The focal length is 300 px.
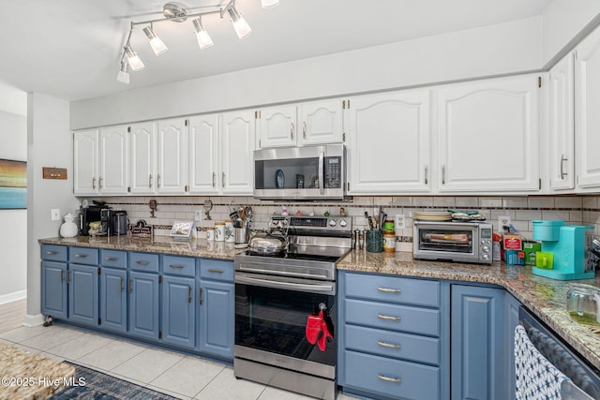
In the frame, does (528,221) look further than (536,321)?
Yes

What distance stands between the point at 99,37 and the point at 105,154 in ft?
5.10

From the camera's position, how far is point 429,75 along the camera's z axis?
2.08 m

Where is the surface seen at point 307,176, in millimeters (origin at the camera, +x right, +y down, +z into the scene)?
(63, -186, 2354)

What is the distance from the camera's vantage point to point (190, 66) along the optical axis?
100 inches

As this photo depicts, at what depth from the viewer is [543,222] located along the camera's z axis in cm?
167

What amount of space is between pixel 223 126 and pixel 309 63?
0.96 meters

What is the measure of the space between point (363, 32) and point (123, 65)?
67.9 inches

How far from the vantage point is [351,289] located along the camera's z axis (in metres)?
1.97

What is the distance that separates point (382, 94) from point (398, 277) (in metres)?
1.33

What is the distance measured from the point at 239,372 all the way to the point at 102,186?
2534 millimetres

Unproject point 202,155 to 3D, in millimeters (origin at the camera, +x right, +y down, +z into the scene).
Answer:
(-934, -420, 2830)

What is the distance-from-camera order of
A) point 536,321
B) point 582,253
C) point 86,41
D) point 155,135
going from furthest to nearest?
1. point 155,135
2. point 86,41
3. point 582,253
4. point 536,321

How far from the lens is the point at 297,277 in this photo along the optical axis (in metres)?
2.04

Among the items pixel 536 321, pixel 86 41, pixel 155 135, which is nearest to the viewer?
pixel 536 321

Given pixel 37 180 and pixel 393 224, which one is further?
pixel 37 180

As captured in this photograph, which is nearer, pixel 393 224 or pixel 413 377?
pixel 413 377

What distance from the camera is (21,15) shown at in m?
1.85

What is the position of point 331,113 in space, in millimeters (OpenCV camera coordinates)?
(249, -685, 2355)

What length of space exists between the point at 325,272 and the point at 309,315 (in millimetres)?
328

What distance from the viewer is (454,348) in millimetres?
1755

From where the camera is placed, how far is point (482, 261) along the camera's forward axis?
1.95 m

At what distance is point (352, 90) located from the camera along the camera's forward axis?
227cm
